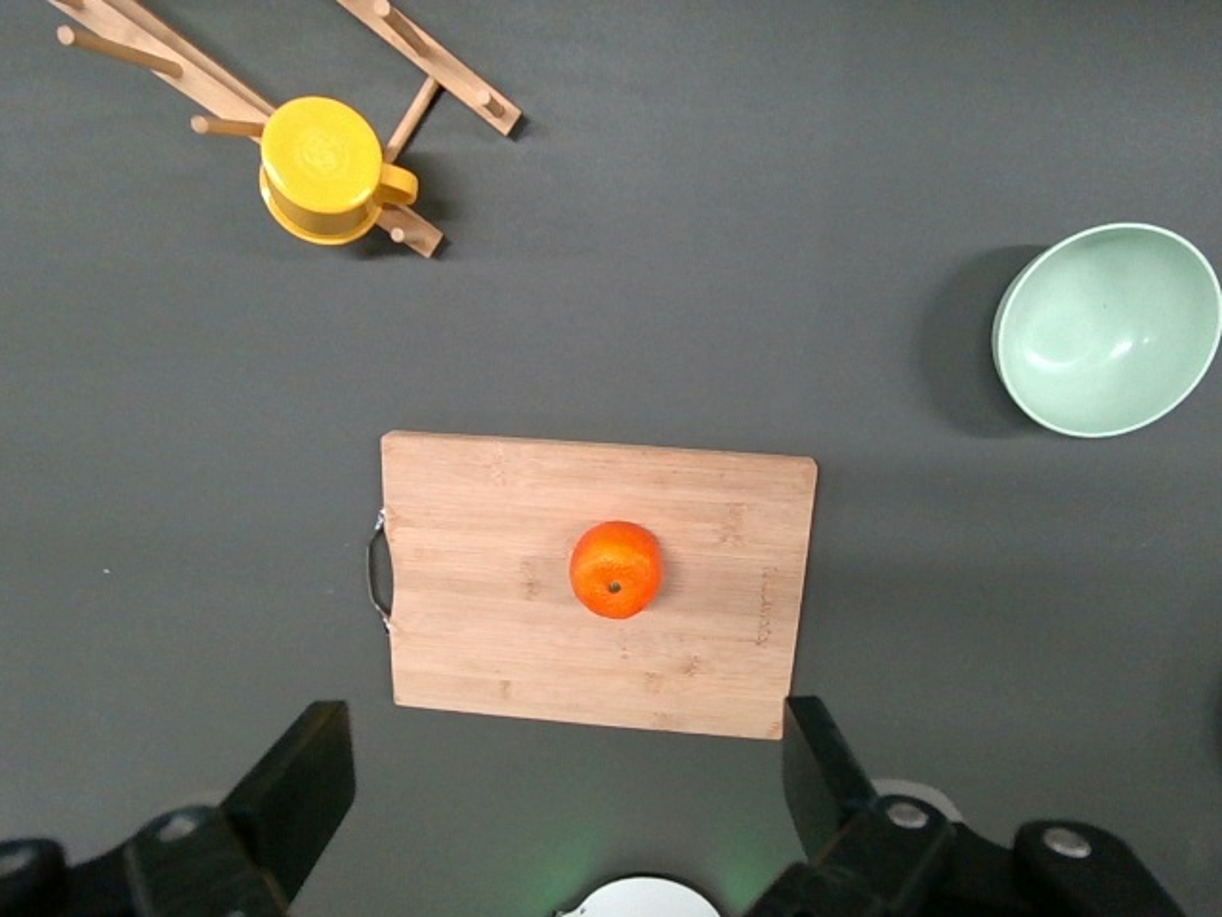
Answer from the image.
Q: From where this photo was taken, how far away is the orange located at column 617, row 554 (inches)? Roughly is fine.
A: Around 21 in.
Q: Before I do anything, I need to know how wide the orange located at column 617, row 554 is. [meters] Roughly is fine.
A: About 0.07 m across.
